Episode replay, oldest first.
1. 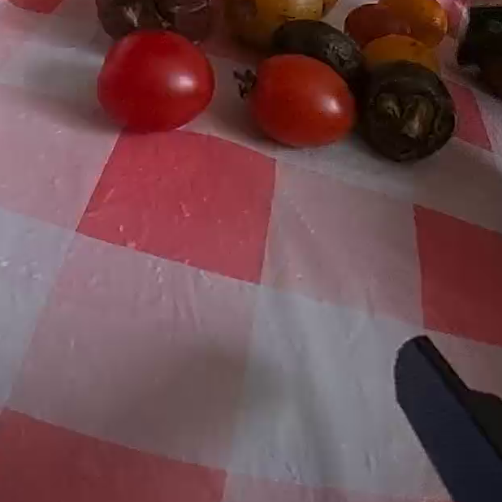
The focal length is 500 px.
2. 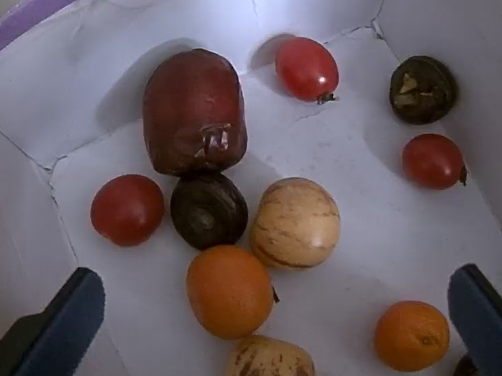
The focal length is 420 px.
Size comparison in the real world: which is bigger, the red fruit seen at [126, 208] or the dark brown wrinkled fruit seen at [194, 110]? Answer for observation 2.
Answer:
The dark brown wrinkled fruit
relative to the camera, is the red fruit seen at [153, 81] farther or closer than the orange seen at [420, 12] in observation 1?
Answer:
Closer
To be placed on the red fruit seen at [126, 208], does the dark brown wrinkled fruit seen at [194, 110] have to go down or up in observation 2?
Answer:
Down
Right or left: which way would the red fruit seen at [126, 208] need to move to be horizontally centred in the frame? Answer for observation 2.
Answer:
Right
